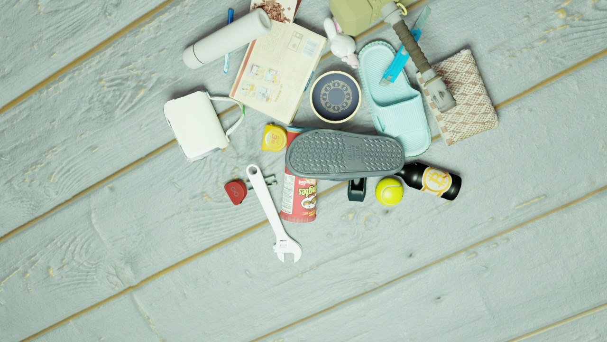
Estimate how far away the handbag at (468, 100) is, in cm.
95.4
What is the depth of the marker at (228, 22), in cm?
100.3
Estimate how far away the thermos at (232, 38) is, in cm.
95.4
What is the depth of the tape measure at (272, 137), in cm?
102.7
